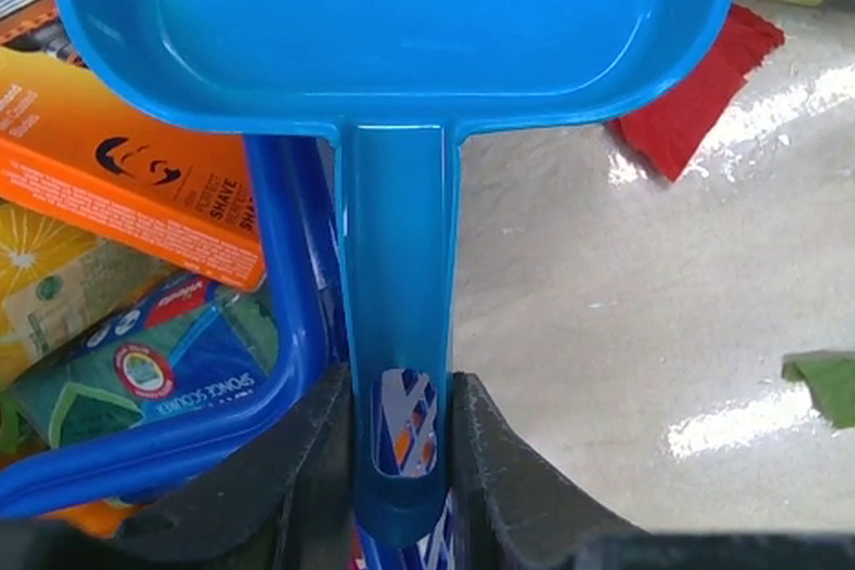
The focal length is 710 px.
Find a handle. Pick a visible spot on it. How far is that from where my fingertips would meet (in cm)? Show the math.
Where the fingertips would meet: pixel (405, 379), depth ≈ 14.8 cm
Handle: pixel (399, 174), depth ≈ 12.5 cm
Ahead = object depth − fingertip depth = 12.5 − 14.8 = -2.3 cm
Right of the fingertips ≈ 0.0 cm
Down from the fingertips ≈ -4.0 cm
Straight-line distance = √(ahead² + right² + down²) = √((-2.3)² + 0.0² + (-4.0)²) = 4.6 cm
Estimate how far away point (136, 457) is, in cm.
15.5
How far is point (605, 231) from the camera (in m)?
0.355
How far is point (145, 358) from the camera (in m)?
0.258
